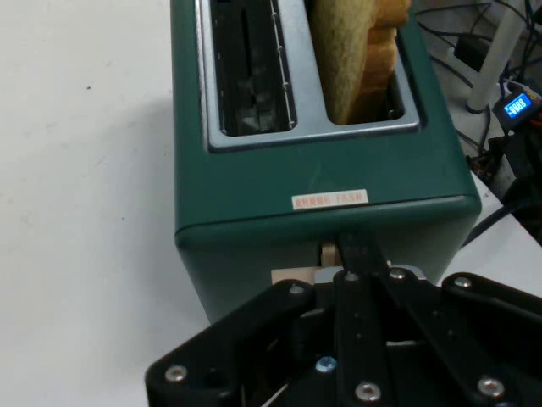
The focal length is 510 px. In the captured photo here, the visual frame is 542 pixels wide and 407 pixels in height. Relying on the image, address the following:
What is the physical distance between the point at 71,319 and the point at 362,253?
0.26 m

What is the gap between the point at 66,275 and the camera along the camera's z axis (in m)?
0.38

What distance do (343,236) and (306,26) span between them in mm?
118

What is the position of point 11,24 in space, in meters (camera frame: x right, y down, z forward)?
(-0.267, -0.183, 0.529)

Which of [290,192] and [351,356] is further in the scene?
[290,192]

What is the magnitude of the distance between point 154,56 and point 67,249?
20.7cm

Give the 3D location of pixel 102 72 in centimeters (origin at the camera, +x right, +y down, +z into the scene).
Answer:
(-16.0, -12.3, 48.8)

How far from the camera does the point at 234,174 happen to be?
0.21 metres

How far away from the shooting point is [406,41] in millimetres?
250

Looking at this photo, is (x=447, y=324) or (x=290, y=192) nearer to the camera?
(x=447, y=324)

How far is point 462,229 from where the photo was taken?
218 mm

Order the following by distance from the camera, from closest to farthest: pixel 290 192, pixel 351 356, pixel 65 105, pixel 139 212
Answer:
pixel 351 356, pixel 290 192, pixel 139 212, pixel 65 105

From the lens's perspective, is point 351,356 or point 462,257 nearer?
point 351,356

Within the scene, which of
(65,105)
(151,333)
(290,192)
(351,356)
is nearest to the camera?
(351,356)

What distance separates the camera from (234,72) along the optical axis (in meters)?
0.36

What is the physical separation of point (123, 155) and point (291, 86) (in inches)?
9.46

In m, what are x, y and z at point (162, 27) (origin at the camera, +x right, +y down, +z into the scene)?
(-0.109, -0.174, 0.513)

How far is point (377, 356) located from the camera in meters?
0.11

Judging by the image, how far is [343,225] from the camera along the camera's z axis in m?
0.20

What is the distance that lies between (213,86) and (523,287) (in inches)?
9.97

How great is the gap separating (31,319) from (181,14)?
0.781 ft

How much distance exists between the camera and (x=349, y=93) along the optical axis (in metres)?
0.26

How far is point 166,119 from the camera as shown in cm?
45.5
